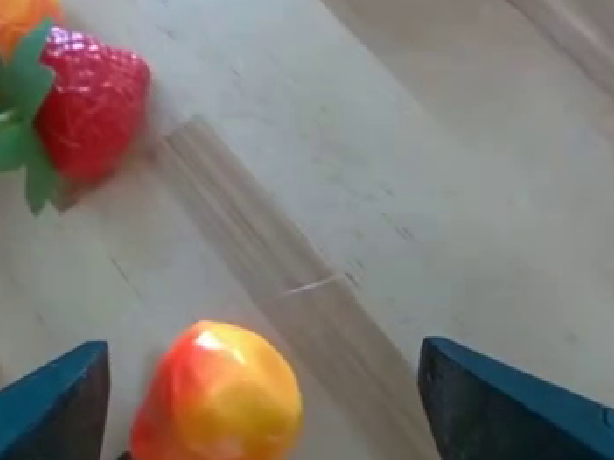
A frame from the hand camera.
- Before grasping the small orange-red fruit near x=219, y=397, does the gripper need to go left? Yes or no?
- Yes.
